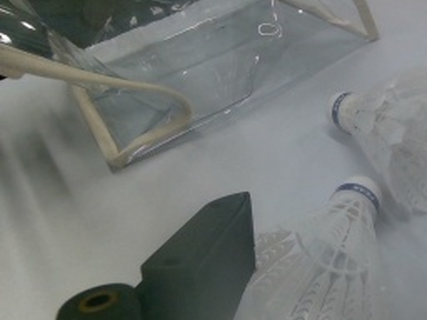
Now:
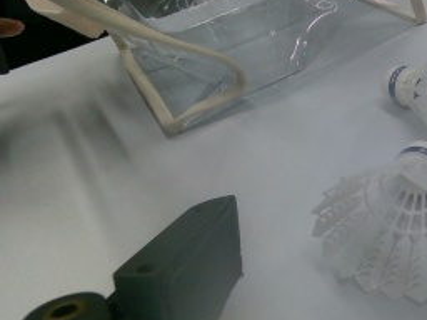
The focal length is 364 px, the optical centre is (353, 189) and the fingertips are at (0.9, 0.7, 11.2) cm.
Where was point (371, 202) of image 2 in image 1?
[306, 243]
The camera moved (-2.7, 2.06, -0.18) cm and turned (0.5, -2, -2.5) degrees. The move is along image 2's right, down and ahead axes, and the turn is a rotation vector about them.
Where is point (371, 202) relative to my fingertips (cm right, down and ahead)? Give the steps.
Match in image 1: (306, 243)
Lens distortion: small
With the camera's turn undone = (306, 243) rotated by (-0.5, 2, 2.5) degrees = (316, 244)
Disparity in x = 316 − 371 = -55 px
Pixels from centre = 316 − 353 = -37 px
Depth = (focal length × move right − pixels from centre × move ahead) / disparity = (364 × (-2.7) − (-37) × (-0.18)) / (-55) = (-982.8 − 6.66) / (-55) = -989.46 / (-55) = 18.0 cm
Right of the camera = (x − centre x) × depth / focal length = (371 − 353) × 18.0 / 364 = 0.9 cm
Down from the camera = (y − centre y) × depth / focal length = (202 − 189) × 18.0 / 364 = 0.6 cm
Offset = (right, down, depth) − fingertips = (0.9, 0.6, 18.0) − (0.9, 0.7, 11.2) = (0.0, -0.1, 6.8) cm
Between the fingers? no
